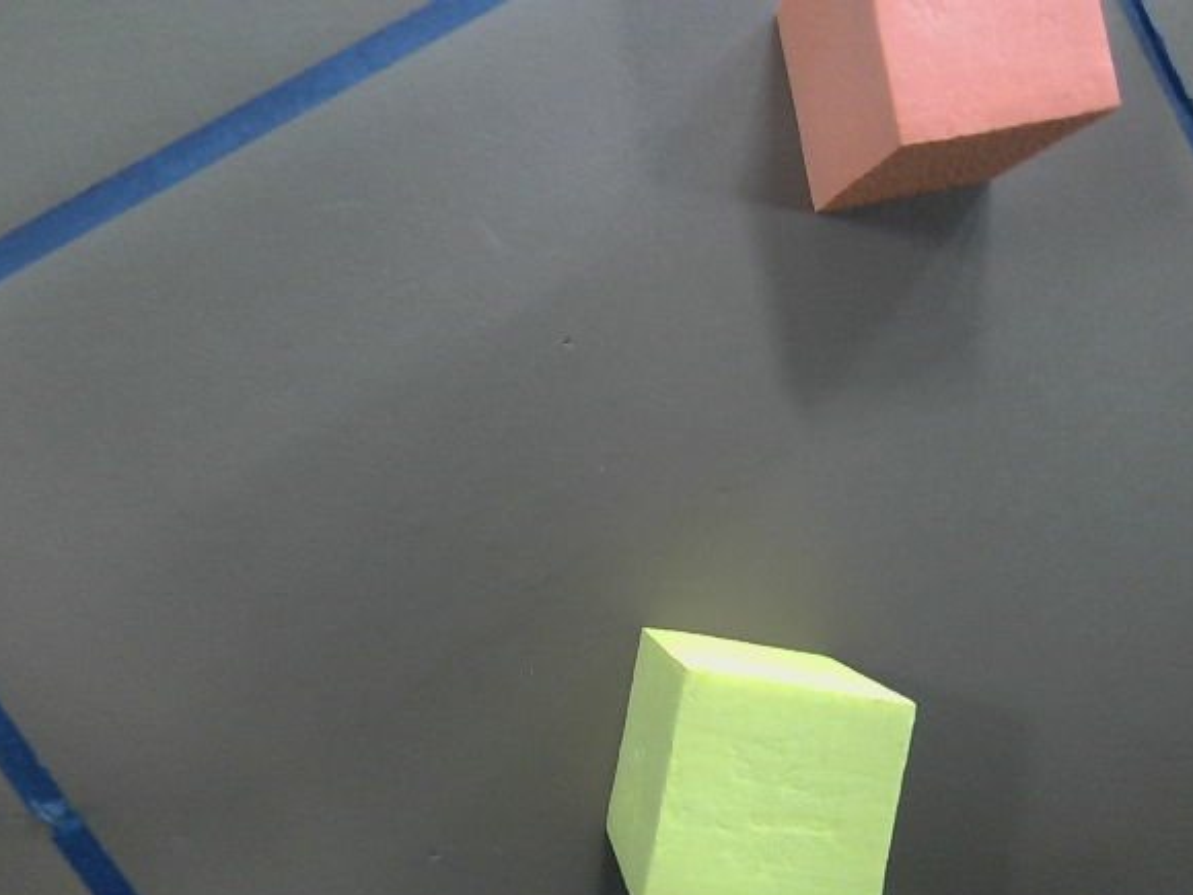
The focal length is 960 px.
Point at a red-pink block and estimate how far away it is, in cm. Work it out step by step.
Pixel: (920, 93)
Opposite edges: (796, 108), (1108, 48)
Size in the image = √((1108 − 796)² + (108 − 48)²) = 318 px
Actual size ≈ 8.0 cm
Depth = focal length × actual size / size in the image = 960 × 8.0 / 318 = 24.2 cm
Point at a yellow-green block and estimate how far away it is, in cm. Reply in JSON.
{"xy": [762, 762], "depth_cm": 22.9}
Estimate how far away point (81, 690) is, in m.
0.260
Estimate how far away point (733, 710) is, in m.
0.228
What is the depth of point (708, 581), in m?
0.286
